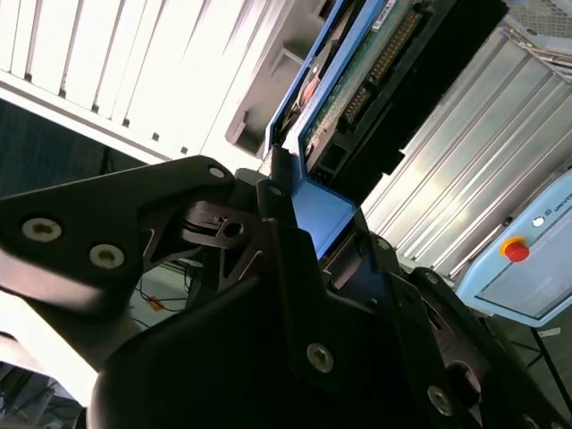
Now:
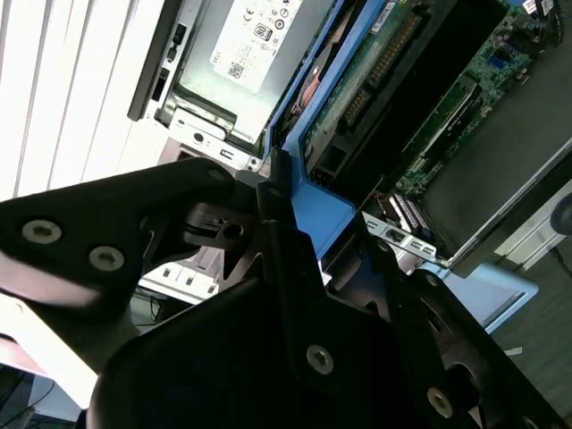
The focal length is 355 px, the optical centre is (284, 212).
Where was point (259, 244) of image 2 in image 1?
on the gripper
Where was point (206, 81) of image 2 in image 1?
out of view
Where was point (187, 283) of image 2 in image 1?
hidden
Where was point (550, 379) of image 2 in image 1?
out of view
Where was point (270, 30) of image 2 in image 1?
out of view
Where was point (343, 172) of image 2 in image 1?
moved
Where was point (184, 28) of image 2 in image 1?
out of view
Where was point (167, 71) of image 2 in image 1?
out of view
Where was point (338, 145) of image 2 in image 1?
moved
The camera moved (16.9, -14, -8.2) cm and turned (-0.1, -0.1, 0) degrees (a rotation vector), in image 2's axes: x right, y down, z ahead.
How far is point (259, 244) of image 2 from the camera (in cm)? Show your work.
Same point in image 1: it moves with the camera, so can't triangulate
Estimated depth ≈ 9.5 cm
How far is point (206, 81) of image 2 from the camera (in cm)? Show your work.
Same point in image 1: out of view, so can't triangulate
Estimated depth ≈ 27.7 cm
